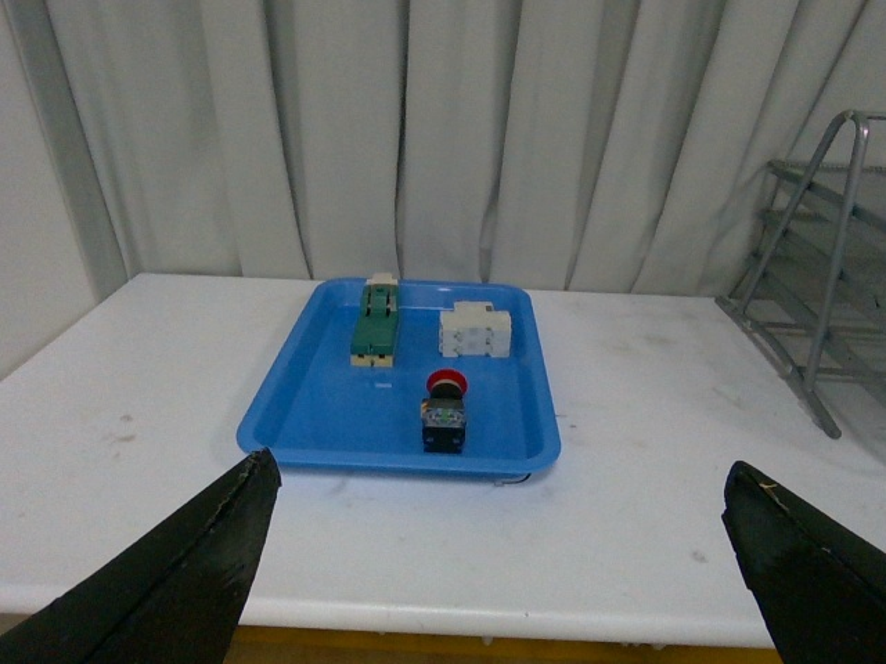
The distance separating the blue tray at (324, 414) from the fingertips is 44 cm.
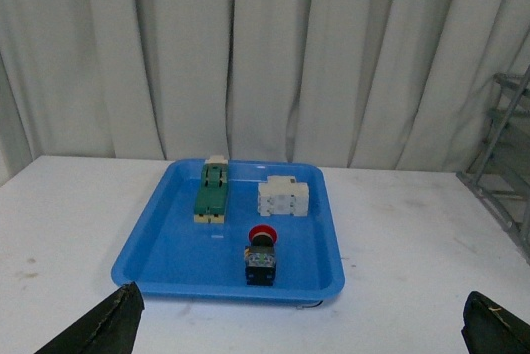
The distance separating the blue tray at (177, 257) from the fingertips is 43 cm.
